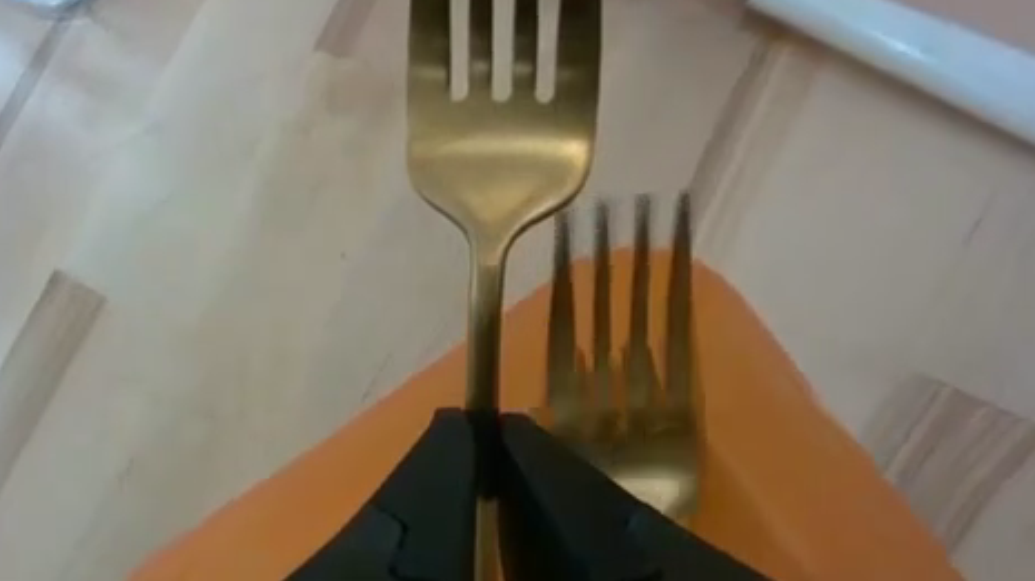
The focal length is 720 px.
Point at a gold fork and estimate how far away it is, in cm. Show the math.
Pixel: (622, 412)
Edge pixels: (548, 365), (693, 357)
Size in the image = √((693 - 548)² + (365 - 357)²) = 145 px
Actual size ≈ 2.7 cm
Depth = focal length · actual size / size in the image = 720 · 2.7 / 145 = 13.4 cm
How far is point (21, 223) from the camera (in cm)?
22.9
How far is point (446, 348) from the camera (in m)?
0.189
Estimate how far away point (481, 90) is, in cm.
10.3
